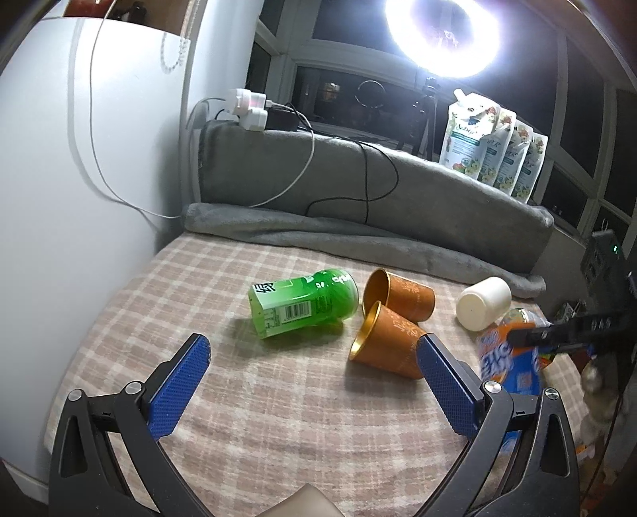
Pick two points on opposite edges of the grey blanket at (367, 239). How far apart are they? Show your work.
True size: about 6.5 cm
Endpoints: (363, 260), (370, 226)
Apparent size = sqrt((370 - 363)^2 + (260 - 226)^2) = 35 px
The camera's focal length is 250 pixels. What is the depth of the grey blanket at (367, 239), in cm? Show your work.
Distance = focal length * true size / apparent size = 250 * 6.5 / 35 = 46.4 cm
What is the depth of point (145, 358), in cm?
20.2
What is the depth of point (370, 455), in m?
0.167
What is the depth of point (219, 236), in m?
0.431
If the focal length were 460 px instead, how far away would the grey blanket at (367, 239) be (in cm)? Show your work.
Distance = focal length * true size / apparent size = 460 * 6.5 / 35 = 85.4 cm
